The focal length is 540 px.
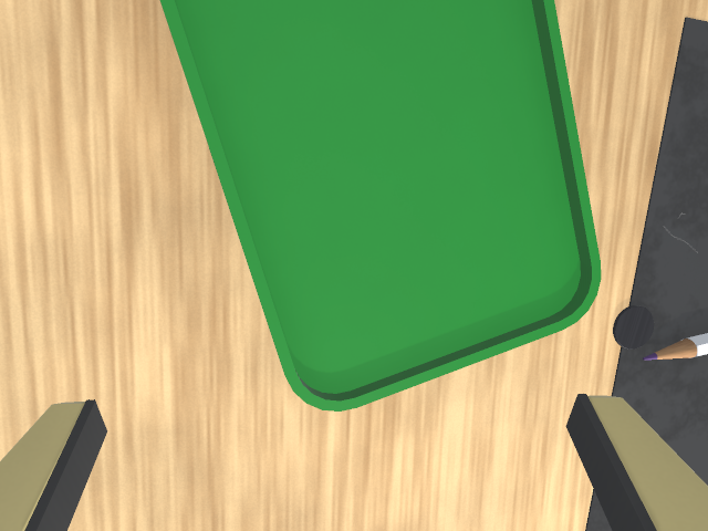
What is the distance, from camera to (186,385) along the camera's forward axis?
0.212 meters

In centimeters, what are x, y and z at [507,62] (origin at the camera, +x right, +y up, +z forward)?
(6.2, 8.2, 22.1)

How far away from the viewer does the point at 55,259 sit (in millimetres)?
192

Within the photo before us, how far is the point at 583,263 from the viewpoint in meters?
0.243

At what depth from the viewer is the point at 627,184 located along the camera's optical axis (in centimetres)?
24.8

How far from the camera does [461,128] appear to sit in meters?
0.221

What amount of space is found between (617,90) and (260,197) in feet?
0.531

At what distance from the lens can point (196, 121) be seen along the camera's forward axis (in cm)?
19.7

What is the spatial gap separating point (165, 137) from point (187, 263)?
0.157ft

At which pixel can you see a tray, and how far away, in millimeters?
(395, 180), 217 millimeters

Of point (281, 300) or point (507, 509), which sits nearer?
point (281, 300)

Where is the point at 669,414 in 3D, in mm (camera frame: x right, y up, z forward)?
(157, -74, 276)

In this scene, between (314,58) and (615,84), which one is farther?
(615,84)

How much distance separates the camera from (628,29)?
235 millimetres

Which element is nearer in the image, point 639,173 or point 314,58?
point 314,58

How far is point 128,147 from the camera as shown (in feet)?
0.631

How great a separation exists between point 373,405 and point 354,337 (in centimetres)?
3.4

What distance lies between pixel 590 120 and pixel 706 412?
16.3cm
